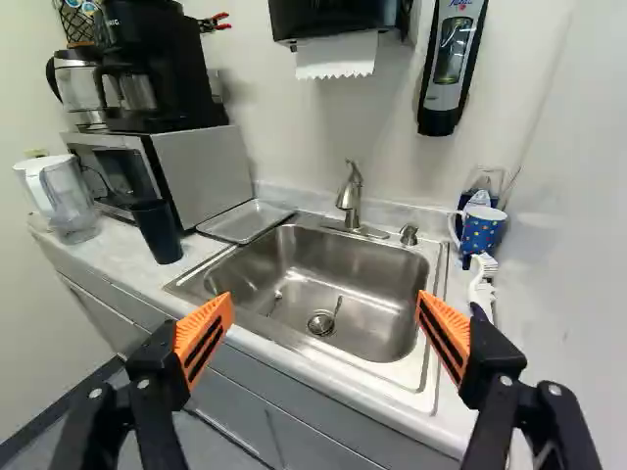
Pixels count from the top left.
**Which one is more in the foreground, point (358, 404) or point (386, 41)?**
point (358, 404)

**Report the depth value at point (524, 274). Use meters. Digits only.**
0.400

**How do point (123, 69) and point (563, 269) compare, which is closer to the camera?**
point (563, 269)

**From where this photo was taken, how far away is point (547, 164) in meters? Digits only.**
0.429

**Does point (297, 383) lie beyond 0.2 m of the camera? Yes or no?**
Yes.

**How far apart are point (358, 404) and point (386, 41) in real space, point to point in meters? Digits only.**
0.773

